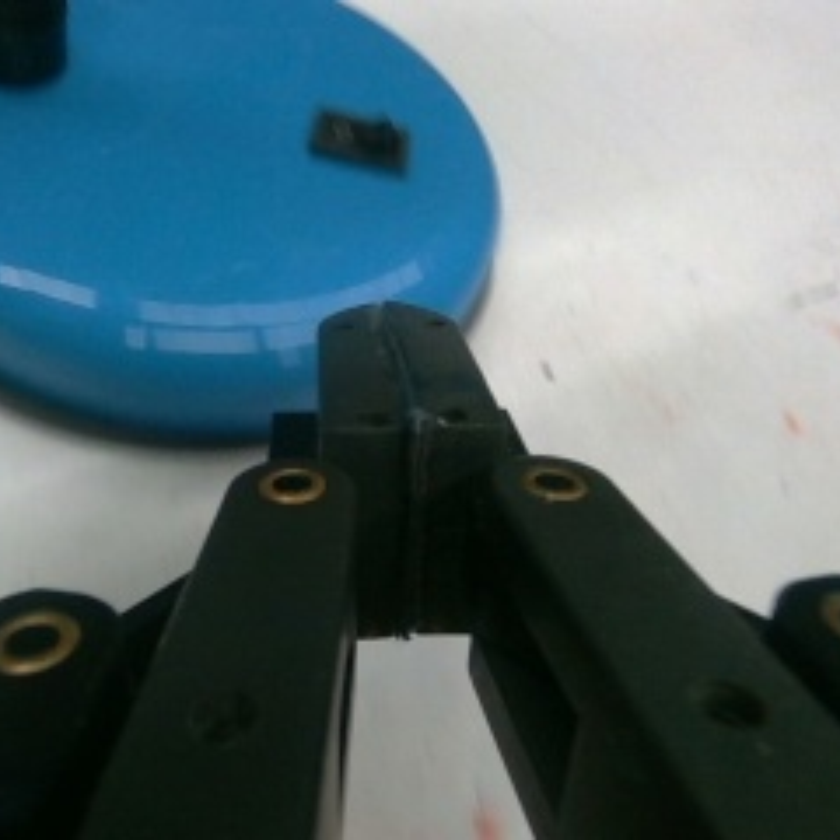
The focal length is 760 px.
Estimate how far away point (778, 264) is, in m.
0.219
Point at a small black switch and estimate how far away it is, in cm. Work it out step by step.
Pixel: (362, 138)
Edge pixels: (314, 130), (407, 149)
Size in the image = sqrt((407 - 314)^2 + (149 - 130)^2) = 95 px
Physical size ≈ 2.1 cm
Distance from the camera = focal length * physical size / size in the image = 760 * 2.1 / 95 = 16.8 cm
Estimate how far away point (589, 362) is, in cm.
18.0
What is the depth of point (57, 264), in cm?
13.1
